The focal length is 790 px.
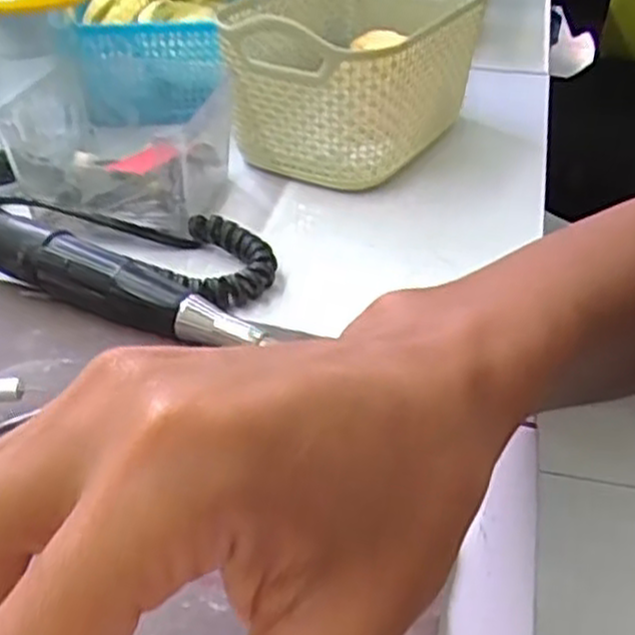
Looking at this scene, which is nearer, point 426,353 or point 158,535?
point 158,535

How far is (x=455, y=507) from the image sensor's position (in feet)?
0.530

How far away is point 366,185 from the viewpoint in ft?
1.443

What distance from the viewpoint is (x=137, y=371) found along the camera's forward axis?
0.476 feet

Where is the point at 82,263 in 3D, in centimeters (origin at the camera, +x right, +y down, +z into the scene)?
(-9.9, -2.3, 33.5)

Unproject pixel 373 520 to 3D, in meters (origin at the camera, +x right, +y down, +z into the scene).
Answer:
(0.010, 0.037, 0.144)

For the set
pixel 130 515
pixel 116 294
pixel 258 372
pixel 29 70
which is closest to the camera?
pixel 130 515

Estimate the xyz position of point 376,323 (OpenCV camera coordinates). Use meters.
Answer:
(0.015, 0.001, 0.206)

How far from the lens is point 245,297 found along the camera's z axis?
0.356 m

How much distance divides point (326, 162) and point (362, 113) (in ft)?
0.125

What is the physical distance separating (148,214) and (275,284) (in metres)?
0.085

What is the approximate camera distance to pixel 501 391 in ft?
0.611

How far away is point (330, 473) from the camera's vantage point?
0.138 metres

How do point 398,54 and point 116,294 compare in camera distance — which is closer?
point 116,294

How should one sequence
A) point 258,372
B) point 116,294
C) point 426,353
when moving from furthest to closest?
1. point 116,294
2. point 426,353
3. point 258,372

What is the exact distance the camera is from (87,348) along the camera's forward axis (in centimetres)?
33.0

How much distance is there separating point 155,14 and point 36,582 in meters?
0.479

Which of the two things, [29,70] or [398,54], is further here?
[29,70]

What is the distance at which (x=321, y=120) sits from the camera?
0.414m

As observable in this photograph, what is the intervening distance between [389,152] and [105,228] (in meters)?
0.155

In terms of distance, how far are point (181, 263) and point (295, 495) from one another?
0.275 metres

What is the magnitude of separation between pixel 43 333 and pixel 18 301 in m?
0.028

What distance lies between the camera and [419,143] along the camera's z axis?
17.97 inches
